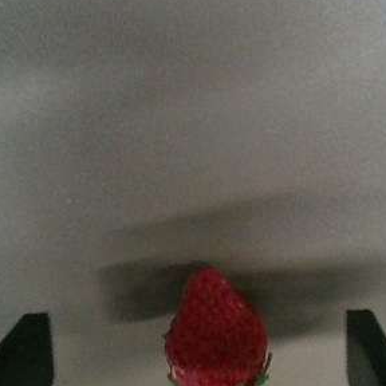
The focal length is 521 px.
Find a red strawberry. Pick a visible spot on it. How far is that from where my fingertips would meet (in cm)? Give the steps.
Where the fingertips would meet: pixel (199, 322), depth ≈ 16.4 cm
Red strawberry: pixel (218, 336), depth ≈ 14.9 cm
Ahead = object depth - fingertip depth = 14.9 - 16.4 = -1.5 cm
Right of the fingertips ≈ 0.6 cm
Down from the fingertips ≈ -0.1 cm
Straight-line distance = √(ahead² + right² + down²) = √((-1.5)² + 0.6² + (-0.1)²) = 1.6 cm
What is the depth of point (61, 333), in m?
0.166
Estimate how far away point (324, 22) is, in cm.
13.3
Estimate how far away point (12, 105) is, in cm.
14.0
